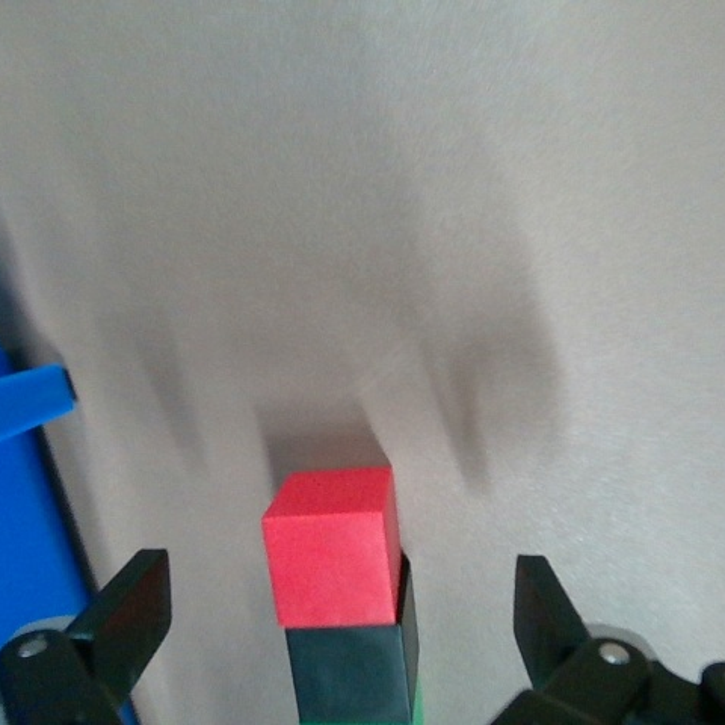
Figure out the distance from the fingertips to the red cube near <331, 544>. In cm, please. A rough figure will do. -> 2cm
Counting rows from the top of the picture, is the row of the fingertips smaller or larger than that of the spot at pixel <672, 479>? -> larger
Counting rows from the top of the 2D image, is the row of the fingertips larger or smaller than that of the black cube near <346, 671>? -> smaller
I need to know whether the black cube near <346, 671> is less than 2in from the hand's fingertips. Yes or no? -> yes
